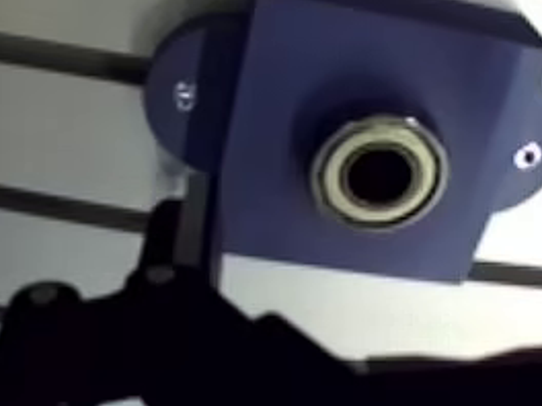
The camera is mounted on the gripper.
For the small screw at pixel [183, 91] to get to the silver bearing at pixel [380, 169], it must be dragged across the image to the right.
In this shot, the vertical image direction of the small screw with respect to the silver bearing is up.
